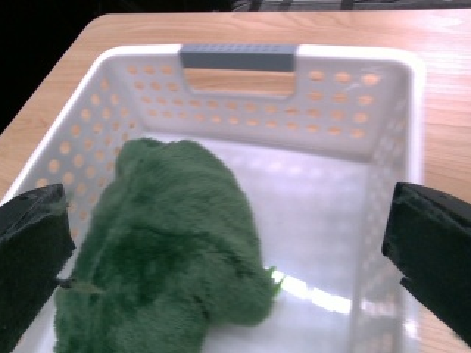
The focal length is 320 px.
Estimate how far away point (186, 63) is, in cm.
22.2
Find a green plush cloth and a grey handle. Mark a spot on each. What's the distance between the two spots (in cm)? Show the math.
Green plush cloth: at (171, 277), depth: about 15.2 cm
Grey handle: at (228, 56), depth: about 20.6 cm
Gap across the image: about 13.0 cm
Depth gap = 20.6 - 15.2 = 5.4 cm
Distance = sqrt(gap across the image^2 + depth gap^2) = sqrt(13.0^2 + 5.4^2) = 14.1 cm
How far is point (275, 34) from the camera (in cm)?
32.7
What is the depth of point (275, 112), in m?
0.228
